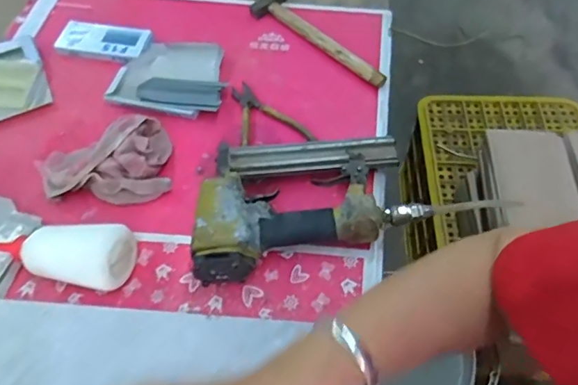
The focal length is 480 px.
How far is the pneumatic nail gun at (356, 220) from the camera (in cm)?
53.3
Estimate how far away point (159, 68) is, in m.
0.65
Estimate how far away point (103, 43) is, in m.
0.68
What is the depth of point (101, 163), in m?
0.55
